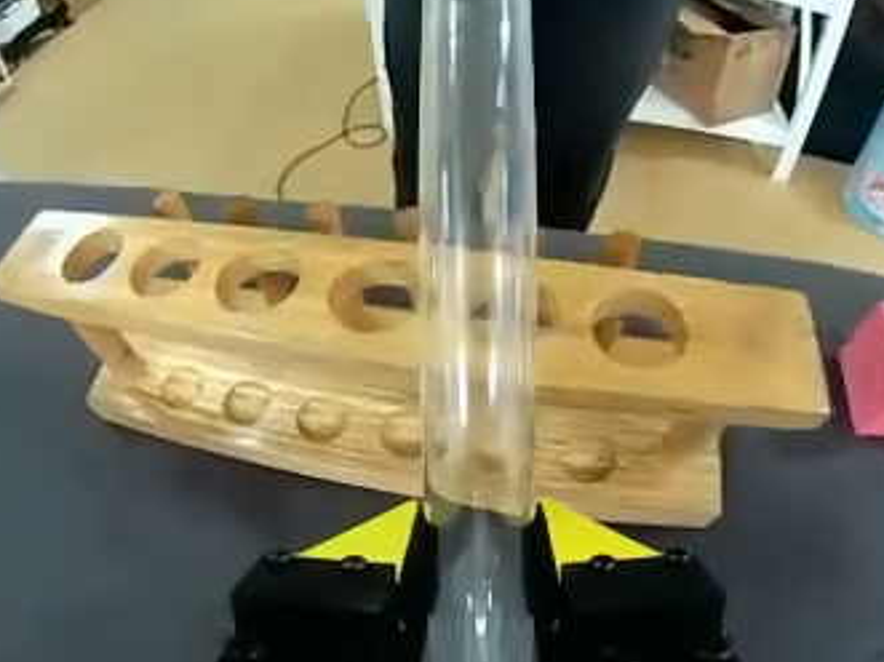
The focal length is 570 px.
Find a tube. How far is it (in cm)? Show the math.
Position in the image: (476, 65)
Endpoints: (423, 400), (532, 400)
Apparent size = 532 − 423 = 109 px
Real size ≈ 2.0 cm
Distance from the camera = focal length × real size / apparent size = 570 × 2.0 / 109 = 10.5 cm
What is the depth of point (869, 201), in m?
1.284
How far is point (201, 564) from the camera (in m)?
0.157
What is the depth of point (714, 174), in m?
1.431
